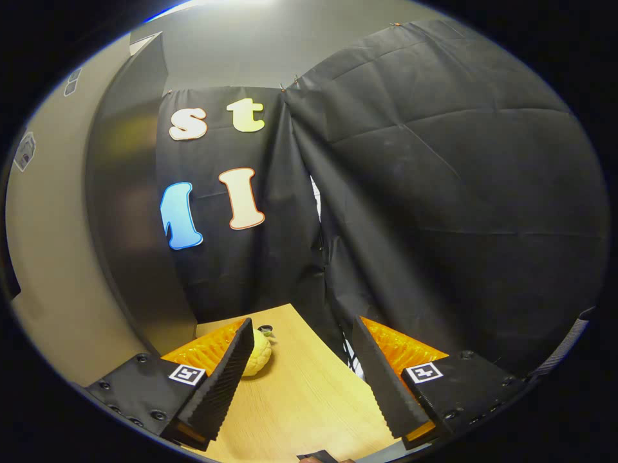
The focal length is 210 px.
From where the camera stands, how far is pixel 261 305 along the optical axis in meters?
0.953

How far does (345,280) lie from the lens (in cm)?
88.6

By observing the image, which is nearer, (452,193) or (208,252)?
(452,193)

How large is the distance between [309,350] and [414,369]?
0.557 meters

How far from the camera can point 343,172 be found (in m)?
0.766

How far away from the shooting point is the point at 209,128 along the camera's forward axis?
801 mm

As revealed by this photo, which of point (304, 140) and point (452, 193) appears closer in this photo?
point (452, 193)

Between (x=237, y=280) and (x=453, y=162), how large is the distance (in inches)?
37.33

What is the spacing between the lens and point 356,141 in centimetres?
64.4

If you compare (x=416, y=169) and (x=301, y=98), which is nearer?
(x=416, y=169)

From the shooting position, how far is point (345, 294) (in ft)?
2.853

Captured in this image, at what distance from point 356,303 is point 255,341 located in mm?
507

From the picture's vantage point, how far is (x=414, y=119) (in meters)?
0.450

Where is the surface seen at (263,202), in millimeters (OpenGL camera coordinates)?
(-211, 153, -937)

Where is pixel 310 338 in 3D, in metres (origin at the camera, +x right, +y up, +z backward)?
(0.008, -0.382, -0.569)

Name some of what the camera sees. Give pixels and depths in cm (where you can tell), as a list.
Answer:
- grey panel (128,225)
- wooden tabletop (301,392): 34.4 cm

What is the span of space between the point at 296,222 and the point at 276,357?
2.167ft

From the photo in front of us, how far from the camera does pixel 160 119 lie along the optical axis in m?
0.662
